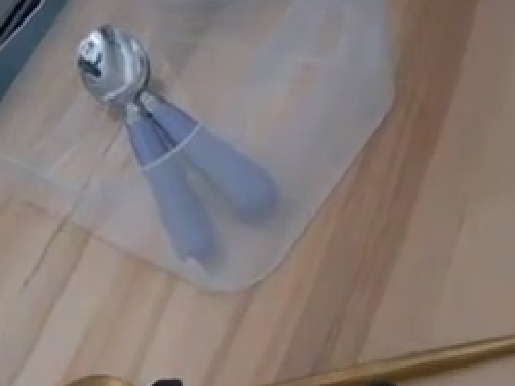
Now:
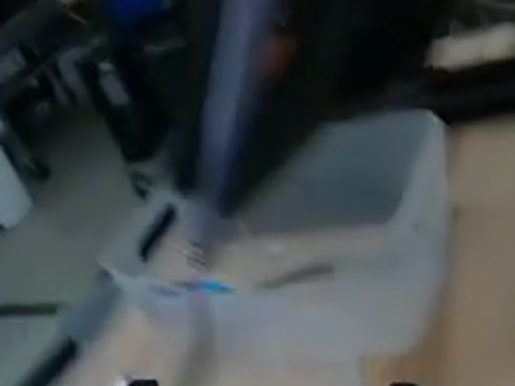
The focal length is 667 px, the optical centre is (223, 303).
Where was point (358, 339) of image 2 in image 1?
out of view
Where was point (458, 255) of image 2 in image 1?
out of view
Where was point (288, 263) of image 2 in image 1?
out of view
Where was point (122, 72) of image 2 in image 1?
out of view
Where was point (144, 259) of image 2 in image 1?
out of view
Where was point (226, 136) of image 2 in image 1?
out of view
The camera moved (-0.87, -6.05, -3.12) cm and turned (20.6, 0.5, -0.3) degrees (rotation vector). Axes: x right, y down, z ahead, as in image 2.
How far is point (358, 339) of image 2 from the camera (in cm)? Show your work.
In image 1: out of view, so can't triangulate
Depth by eye ≈ 39.4 cm
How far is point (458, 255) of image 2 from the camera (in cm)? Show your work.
In image 1: out of view, so can't triangulate
Depth by eye ≈ 42.1 cm
